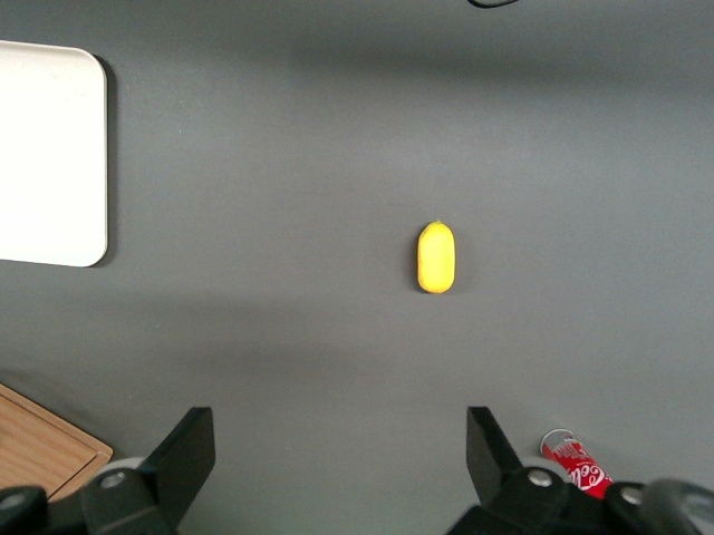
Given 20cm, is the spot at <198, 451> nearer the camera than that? Yes.
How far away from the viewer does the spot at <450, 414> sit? Roughly 58.7cm from the viewpoint.
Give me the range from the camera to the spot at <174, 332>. 56.9cm, roughly.
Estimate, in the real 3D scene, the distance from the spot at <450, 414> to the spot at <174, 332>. It's about 38.7cm.
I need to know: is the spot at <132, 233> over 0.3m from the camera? Yes.
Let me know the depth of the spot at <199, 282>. The spot at <199, 282> sits about 55.8cm away.
